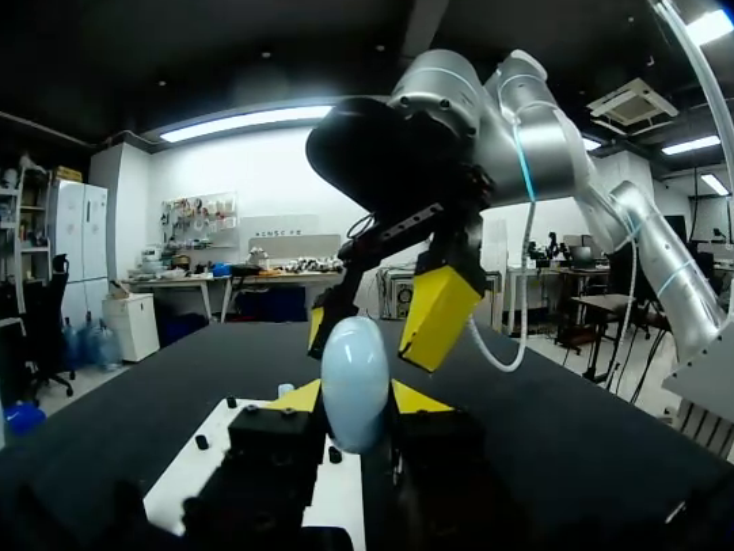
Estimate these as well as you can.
Q1. Give me the depth of the spot at pixel (330, 38).
A1. 2.25 metres

Q2. distance camera the spot at pixel (467, 217)
A2. 0.13 metres

Q3. how far is the spot at pixel (333, 45) from the spot at pixel (219, 319) in real life
A3. 3.18 metres

Q4. Out of the spot at pixel (333, 45) and the spot at pixel (338, 344), which one is the farther away?
A4. the spot at pixel (333, 45)

